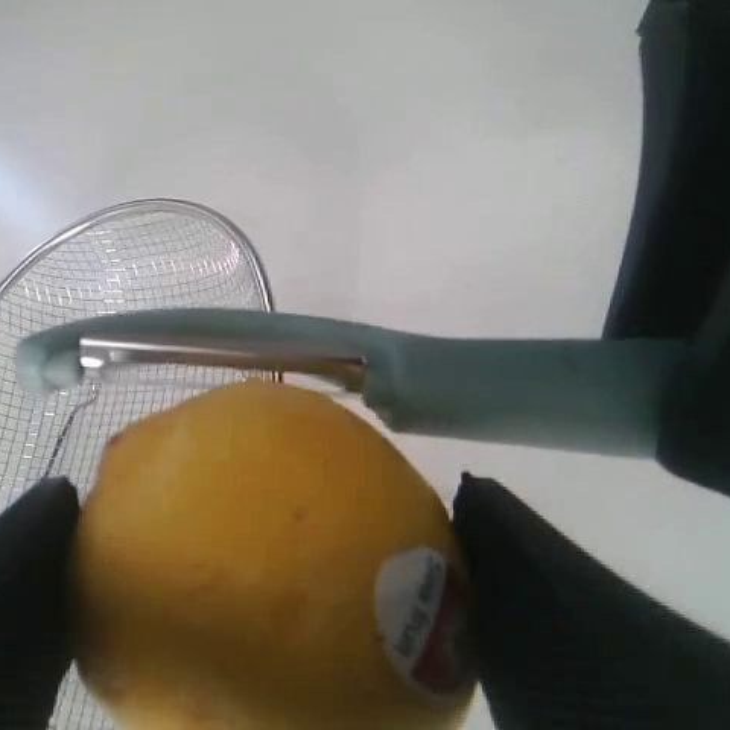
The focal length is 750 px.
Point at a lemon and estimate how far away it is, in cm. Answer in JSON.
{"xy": [263, 555], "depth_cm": 9.1}
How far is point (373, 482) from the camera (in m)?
0.100
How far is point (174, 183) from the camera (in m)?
0.484
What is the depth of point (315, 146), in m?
0.436
